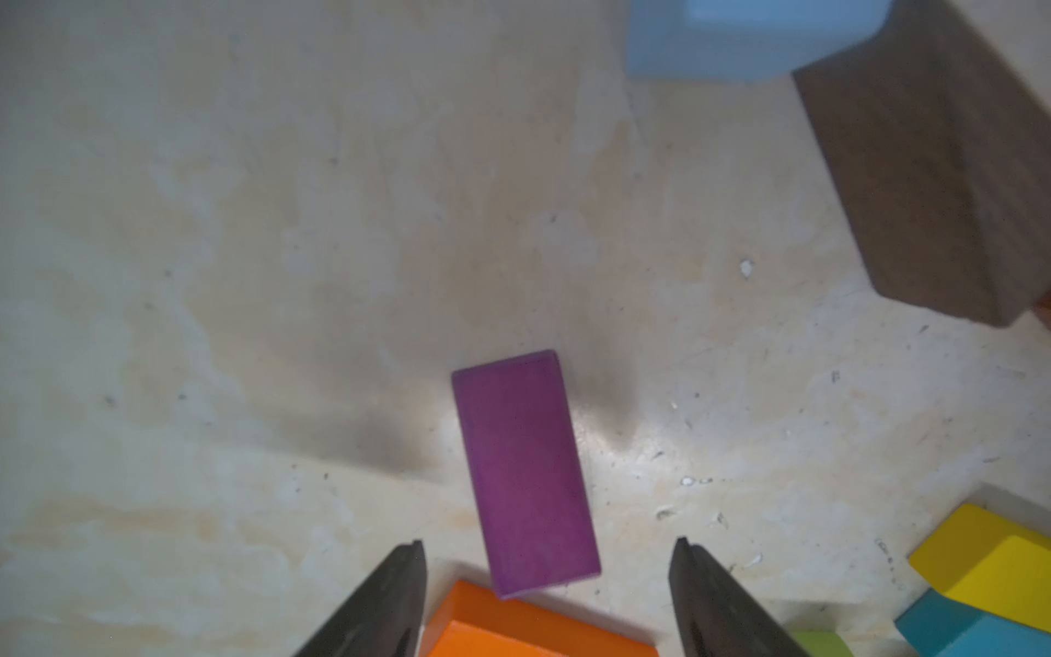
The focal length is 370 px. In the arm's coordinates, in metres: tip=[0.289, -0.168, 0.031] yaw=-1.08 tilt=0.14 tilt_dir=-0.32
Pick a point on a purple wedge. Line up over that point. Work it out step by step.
Purple wedge: pixel (526, 472)
Going straight down, the gripper lands at: (539, 557)
Offset right in the picture: about -0.003 m
Offset up in the picture: about 0.020 m
Picture right, in the arm's axes = (cos(yaw), sin(yaw)) = (cos(-1.08), sin(-1.08)) = (0.471, -0.882)
Picture up, in the arm's axes = (-sin(yaw), cos(yaw)) = (0.882, 0.471)
Move = offset right * picture right + offset up * picture up = -0.003 * (0.471, -0.882) + 0.020 * (0.882, 0.471) = (0.016, 0.012) m
New position = tip + move = (0.289, -0.168) + (0.016, 0.012) = (0.305, -0.156) m
Distance to move = sqrt(0.016^2 + 0.012^2) = 0.02000 m
Already lined up (within 0.02 m)? 0.02000 >= 0.02, so no
